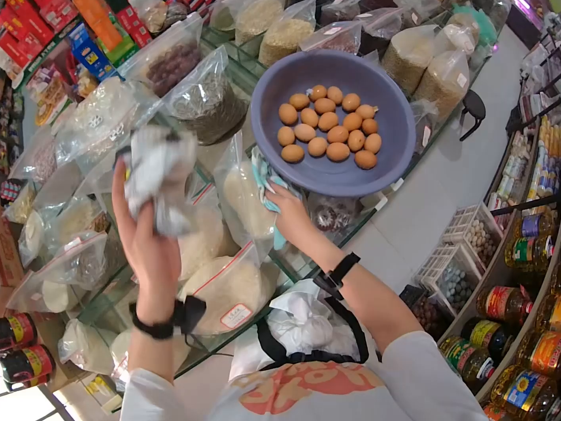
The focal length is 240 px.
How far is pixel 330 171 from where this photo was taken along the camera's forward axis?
1.848 ft

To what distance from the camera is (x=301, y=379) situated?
0.263 metres

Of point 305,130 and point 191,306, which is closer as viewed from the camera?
point 191,306

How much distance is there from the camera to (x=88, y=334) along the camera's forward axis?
0.502 metres

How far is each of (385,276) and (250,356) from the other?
3.974 feet

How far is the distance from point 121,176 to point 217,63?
0.493m

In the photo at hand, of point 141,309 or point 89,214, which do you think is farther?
point 89,214

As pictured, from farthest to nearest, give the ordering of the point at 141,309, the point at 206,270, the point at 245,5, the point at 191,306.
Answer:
the point at 245,5 > the point at 206,270 > the point at 191,306 > the point at 141,309

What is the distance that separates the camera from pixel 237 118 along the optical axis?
2.331ft

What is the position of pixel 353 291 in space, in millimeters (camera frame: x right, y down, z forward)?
(121, 134, 378)

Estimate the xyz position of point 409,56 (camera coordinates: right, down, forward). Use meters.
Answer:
(0.402, -0.461, 0.556)

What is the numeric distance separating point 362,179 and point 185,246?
0.421m

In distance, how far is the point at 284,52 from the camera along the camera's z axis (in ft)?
1.969

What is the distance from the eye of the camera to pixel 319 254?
16.16 inches

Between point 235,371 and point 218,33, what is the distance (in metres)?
1.069

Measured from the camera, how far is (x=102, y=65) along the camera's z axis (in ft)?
3.524

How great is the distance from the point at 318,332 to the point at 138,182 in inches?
14.42

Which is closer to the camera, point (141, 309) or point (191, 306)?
point (141, 309)

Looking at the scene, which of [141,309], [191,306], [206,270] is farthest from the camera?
[206,270]

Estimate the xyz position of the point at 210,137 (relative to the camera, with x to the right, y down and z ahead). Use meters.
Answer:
(-0.210, -0.218, 0.685)

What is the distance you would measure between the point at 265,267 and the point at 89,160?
62.0 centimetres

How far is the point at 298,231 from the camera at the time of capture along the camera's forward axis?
426mm

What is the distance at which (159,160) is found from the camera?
244mm
